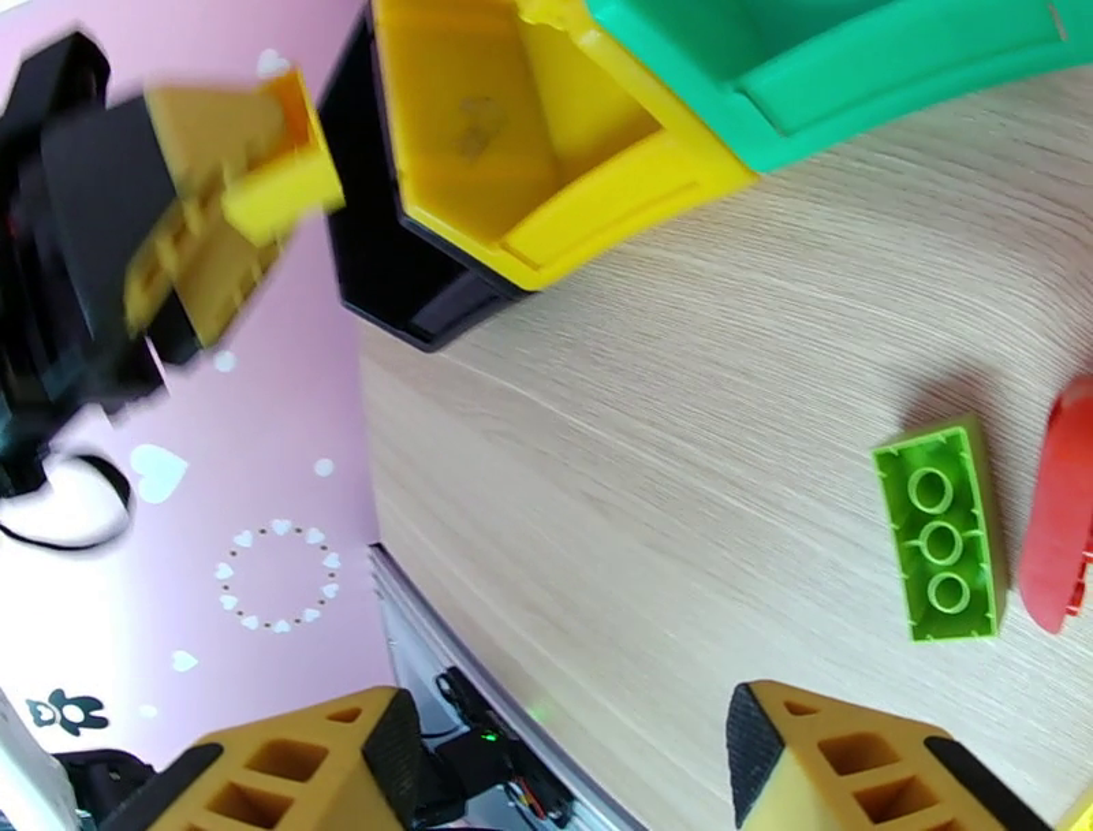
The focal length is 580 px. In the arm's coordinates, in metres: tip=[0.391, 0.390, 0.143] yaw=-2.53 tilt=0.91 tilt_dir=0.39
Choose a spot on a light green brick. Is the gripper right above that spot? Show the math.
Light green brick: pixel (940, 533)
Where the gripper would land: (884, 501)
Error right in the image ≈ 0.026 m
Error up in the image ≈ 0.004 m
Image right, in the arm's axes = (cos(yaw), sin(yaw)) = (cos(-2.53), sin(-2.53)) = (-0.819, -0.574)
Image up, in the arm's axes = (-sin(yaw), cos(yaw)) = (0.574, -0.819)
Move = error right × image right + error up × image up = 0.026 × (-0.819, -0.574) + 0.004 × (0.574, -0.819) = (-0.019, -0.018) m
Target = tip + move = (0.391, 0.390) + (-0.019, -0.018) = (0.372, 0.372) m
Length of the move = √((-0.019)² + (-0.018)²) = 0.026 m
Lined up (within 0.02 m)? 0.026 ≥ 0.02, so no
